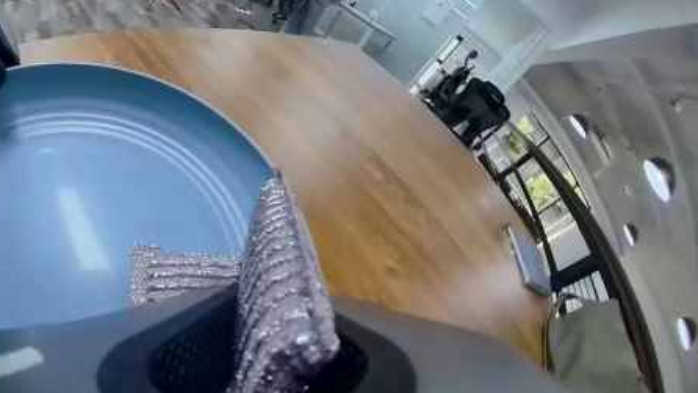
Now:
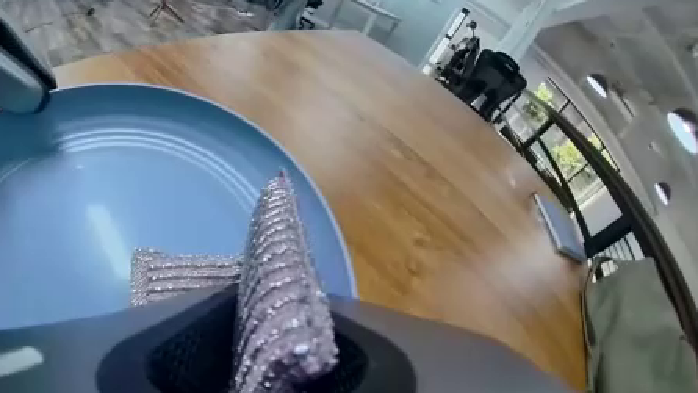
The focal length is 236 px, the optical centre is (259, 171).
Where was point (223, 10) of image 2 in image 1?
[221, 4]
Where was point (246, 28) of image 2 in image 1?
[242, 26]
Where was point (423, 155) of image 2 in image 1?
[402, 177]
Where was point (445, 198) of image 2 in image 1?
[420, 222]
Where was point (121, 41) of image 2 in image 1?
[113, 21]
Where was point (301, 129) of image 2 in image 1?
[283, 136]
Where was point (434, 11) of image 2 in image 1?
[429, 34]
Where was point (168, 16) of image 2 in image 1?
[165, 2]
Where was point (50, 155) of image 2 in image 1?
[7, 138]
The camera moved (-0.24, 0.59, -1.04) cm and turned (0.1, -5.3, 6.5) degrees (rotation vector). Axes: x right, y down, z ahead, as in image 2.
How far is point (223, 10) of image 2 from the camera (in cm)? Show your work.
Same point in image 1: (221, 4)
Lens distortion: too large to triangulate
Depth by eye ≈ 292.0 cm
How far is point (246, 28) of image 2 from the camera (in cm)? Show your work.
Same point in image 1: (242, 26)
Lens distortion: too large to triangulate
Depth by eye ≈ 262.9 cm
